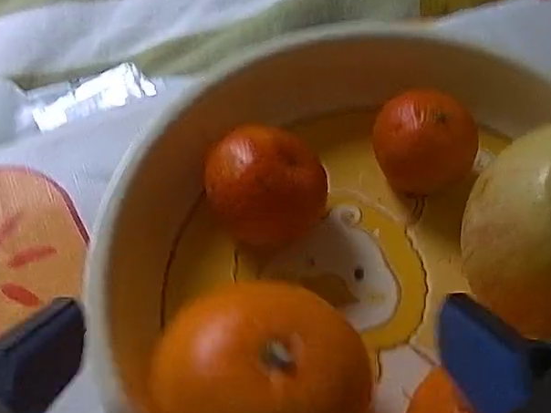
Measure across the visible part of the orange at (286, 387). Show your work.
Real size ≈ 5.6 cm
Endpoints: (148, 387), (371, 387)
Apparent size = 371 − 148 = 223 px
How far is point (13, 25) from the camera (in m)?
0.526
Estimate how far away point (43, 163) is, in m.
0.244
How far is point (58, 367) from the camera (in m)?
0.128
